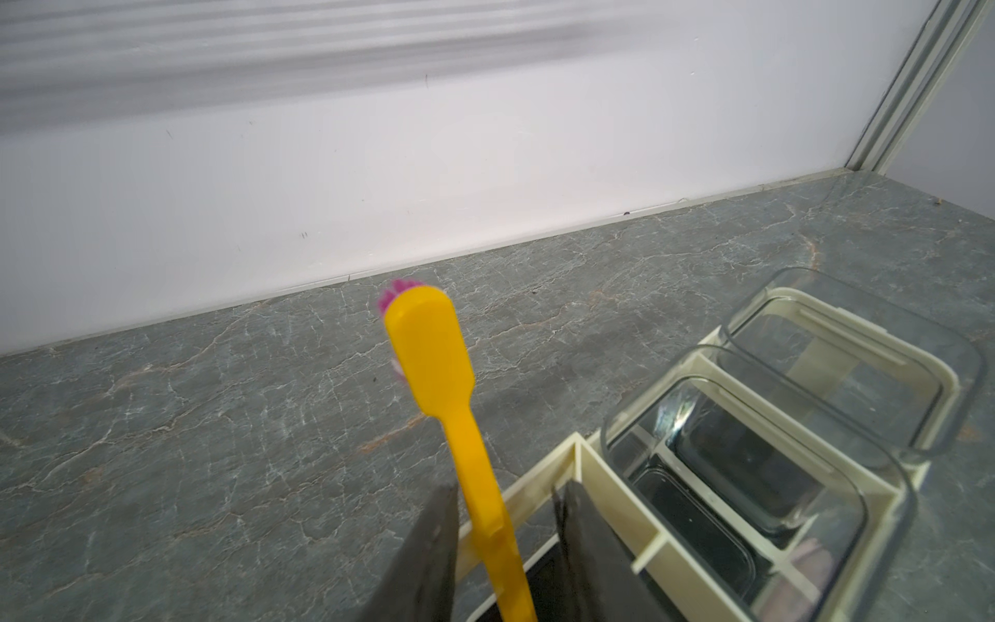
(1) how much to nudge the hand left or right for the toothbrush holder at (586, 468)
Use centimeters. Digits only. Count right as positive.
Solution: 2.9
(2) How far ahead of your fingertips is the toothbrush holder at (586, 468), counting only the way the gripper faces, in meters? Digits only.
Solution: 0.021
